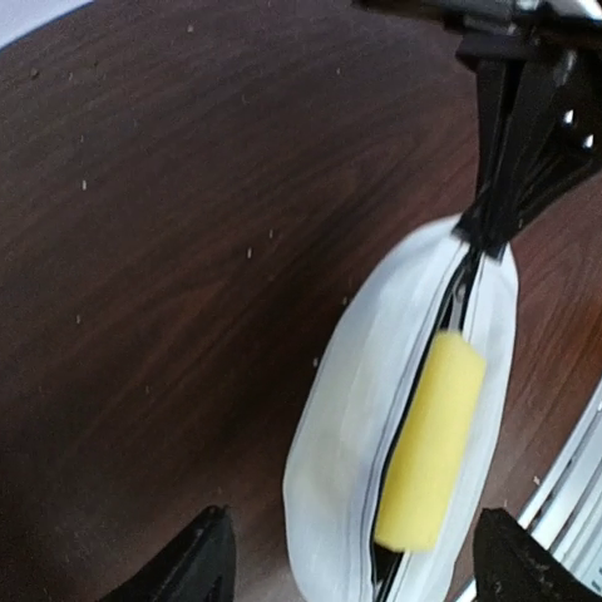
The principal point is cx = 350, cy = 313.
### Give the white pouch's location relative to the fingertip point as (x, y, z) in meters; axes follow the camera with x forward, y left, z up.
(0.070, -0.001, 0.016)

